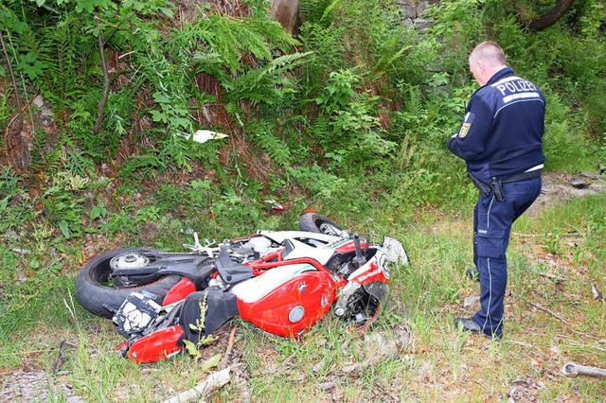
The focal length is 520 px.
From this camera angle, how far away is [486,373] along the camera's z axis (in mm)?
3971

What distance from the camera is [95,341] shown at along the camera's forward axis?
164 inches

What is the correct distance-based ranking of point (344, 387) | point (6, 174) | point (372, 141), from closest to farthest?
point (344, 387)
point (6, 174)
point (372, 141)

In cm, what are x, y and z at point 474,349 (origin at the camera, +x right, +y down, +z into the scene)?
(140, 121, 425)

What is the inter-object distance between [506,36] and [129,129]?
27.2ft

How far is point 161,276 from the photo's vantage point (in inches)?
179

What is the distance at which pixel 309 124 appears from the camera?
762cm

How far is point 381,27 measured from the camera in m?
8.73

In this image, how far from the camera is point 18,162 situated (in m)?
5.40

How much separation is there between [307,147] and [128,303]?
4033 mm

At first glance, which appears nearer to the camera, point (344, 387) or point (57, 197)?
point (344, 387)

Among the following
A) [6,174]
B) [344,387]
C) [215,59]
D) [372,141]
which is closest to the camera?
[344,387]

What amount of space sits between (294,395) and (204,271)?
4.41 ft

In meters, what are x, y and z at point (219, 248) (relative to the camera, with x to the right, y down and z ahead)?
(-0.77, 0.43, 4.81)

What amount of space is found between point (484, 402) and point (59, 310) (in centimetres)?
349

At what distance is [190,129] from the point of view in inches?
232

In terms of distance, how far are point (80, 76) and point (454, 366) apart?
4715mm

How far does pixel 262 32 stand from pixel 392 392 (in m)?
4.64

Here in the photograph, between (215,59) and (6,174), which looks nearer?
(6,174)

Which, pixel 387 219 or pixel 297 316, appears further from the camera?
pixel 387 219

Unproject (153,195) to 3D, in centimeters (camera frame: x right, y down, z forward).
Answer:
(-170, -7, 594)

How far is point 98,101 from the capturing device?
5691 millimetres

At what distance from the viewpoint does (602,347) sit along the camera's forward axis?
428 cm
